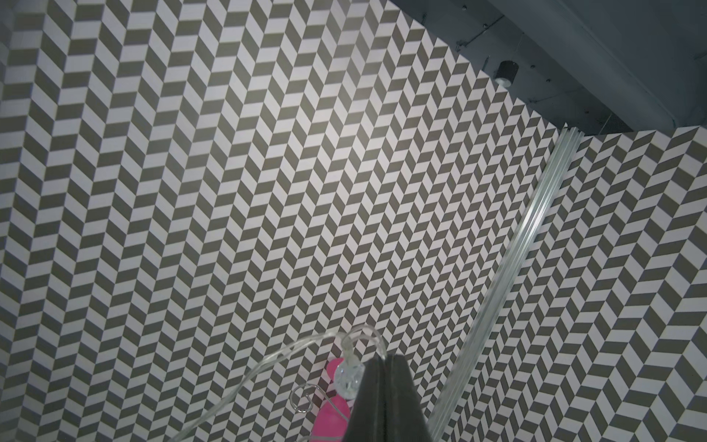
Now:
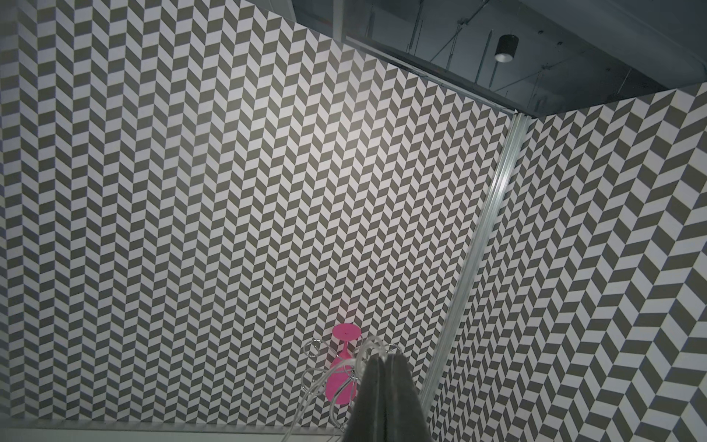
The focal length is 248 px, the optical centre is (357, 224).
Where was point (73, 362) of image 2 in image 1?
out of view
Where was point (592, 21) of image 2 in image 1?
[586, 63]
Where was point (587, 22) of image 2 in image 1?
[581, 63]
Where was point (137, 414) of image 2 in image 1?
out of view
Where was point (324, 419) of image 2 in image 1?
out of view
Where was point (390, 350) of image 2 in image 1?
hidden
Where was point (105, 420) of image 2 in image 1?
out of view
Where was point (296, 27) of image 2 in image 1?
out of view
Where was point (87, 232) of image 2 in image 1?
out of view
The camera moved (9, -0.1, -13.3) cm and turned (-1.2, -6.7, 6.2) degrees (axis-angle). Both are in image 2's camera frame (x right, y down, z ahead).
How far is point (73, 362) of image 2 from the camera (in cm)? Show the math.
Same point in image 1: out of view, so can't triangulate
Estimated depth ≈ 56.5 cm
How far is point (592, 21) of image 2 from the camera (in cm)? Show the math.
Same point in image 1: (586, 63)
Lens distortion: small, but non-square pixels can throw off triangulation
Estimated depth ≈ 161.4 cm
